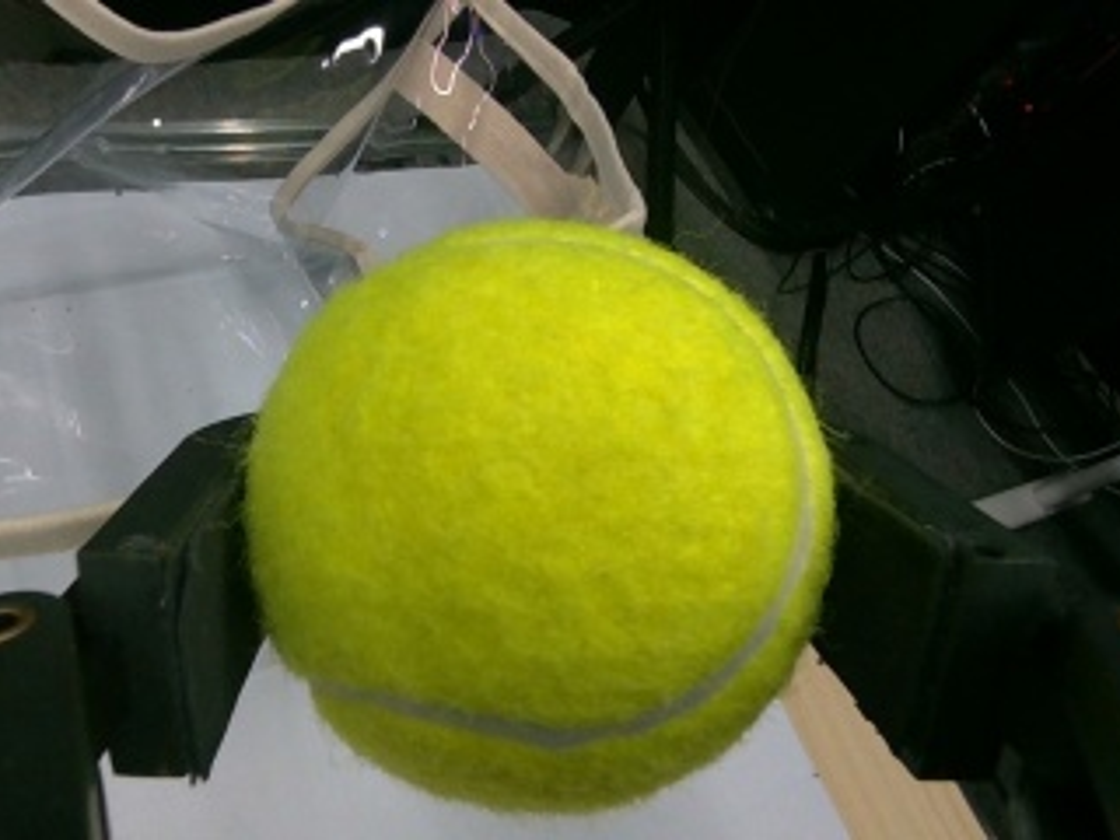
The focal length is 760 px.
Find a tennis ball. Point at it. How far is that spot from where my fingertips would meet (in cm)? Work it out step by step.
Where the fingertips would meet: pixel (517, 463), depth ≈ 11.2 cm
Tennis ball: pixel (537, 512), depth ≈ 6.8 cm
Ahead = object depth − fingertip depth = 6.8 − 11.2 = -4.4 cm
Right of the fingertips ≈ -0.2 cm
Down from the fingertips ≈ 0.2 cm
Total distance = √(ahead² + right² + down²) = √((-4.4)² + (-0.2)² + 0.2²) = 4.4 cm
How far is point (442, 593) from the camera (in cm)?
6.9
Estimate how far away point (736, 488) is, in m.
0.070
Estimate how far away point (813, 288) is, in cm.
155.3
